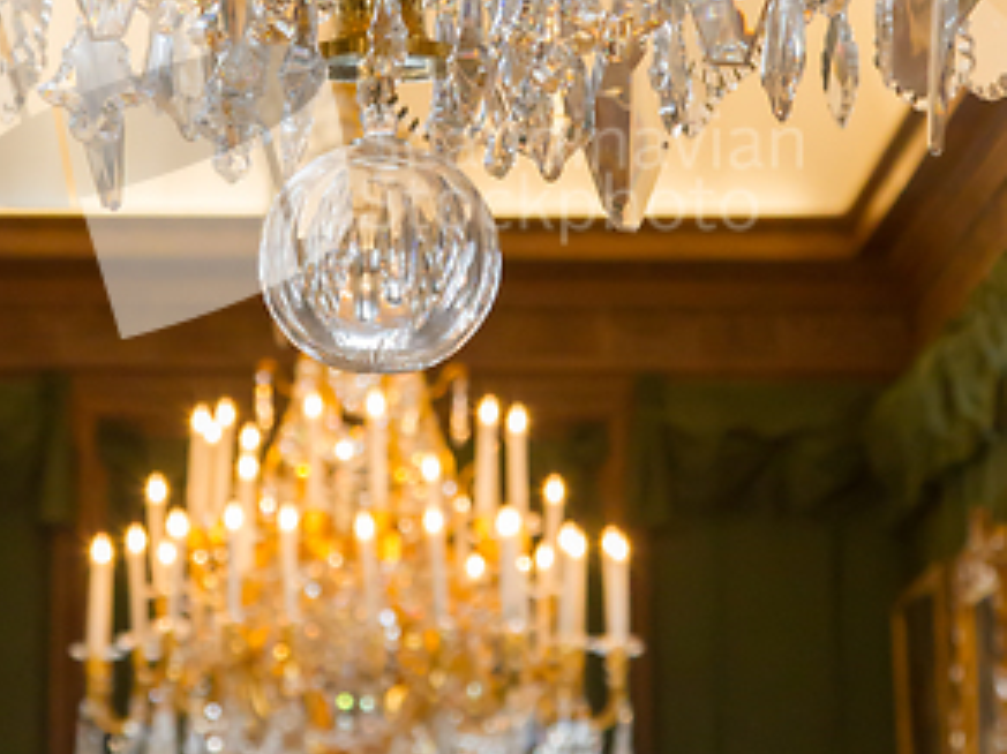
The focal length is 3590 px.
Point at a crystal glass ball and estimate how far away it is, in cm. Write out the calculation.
Position in the image: (378, 257)
Endpoints: (261, 261), (500, 254)
Apparent size = √((500 − 261)² + (261 − 254)²) = 239 px
Actual size ≈ 10.7 cm
Depth = focal length × actual size / apparent size = 3590 × 10.7 / 239 = 160.7 cm
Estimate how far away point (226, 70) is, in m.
1.638
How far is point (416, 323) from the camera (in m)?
1.598
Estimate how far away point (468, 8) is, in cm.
169.1
